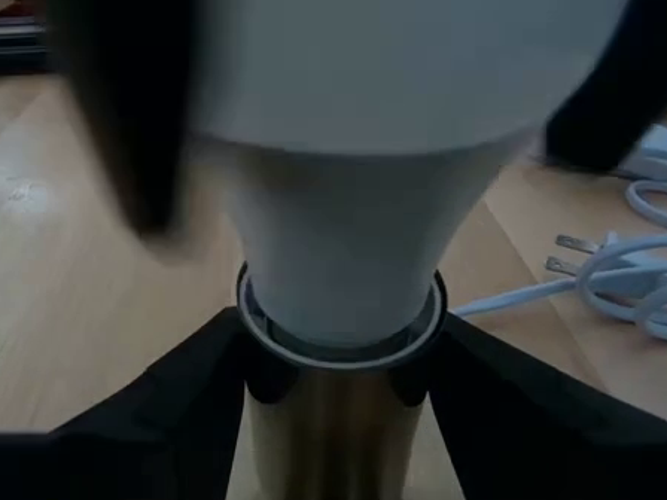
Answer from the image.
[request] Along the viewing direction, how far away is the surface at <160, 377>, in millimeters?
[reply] 70 millimeters, roughly.
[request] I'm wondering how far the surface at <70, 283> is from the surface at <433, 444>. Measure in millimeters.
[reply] approx 160 millimeters
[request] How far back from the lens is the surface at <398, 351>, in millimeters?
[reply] Somewhere near 84 millimeters.
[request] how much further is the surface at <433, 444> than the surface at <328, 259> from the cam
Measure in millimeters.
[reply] Close to 87 millimeters.
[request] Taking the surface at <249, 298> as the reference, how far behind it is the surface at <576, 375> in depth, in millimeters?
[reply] Approximately 87 millimeters.
